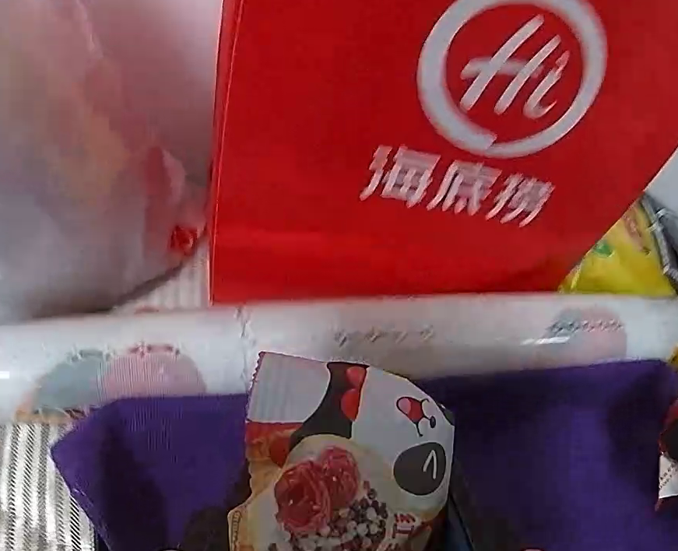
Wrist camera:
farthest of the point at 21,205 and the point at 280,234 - The point at 280,234
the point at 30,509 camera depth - 15.3 cm
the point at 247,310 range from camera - 19.8 cm
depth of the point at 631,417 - 24.6 cm
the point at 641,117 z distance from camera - 19.1 cm
